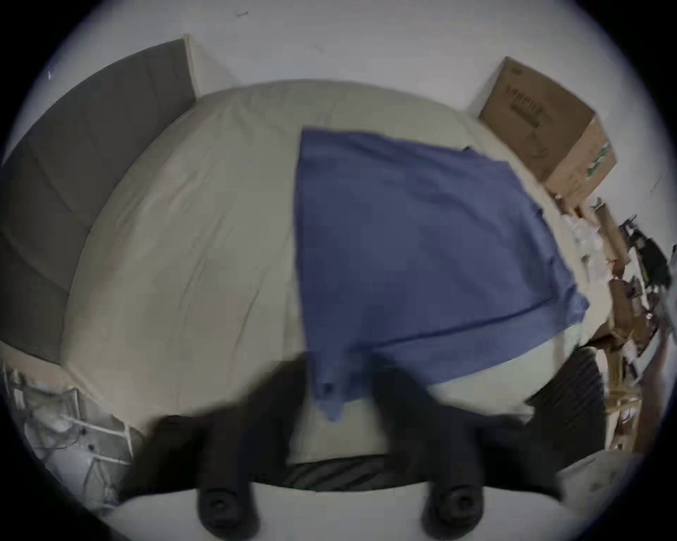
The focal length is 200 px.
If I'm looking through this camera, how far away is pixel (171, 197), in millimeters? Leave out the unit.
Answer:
255
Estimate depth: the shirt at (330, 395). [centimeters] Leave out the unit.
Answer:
16.6
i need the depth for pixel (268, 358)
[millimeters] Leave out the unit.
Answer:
178
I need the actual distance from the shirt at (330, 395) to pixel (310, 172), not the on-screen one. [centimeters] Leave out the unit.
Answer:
29.2
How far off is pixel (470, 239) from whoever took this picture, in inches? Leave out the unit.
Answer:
9.8
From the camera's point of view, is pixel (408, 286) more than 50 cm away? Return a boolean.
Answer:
False
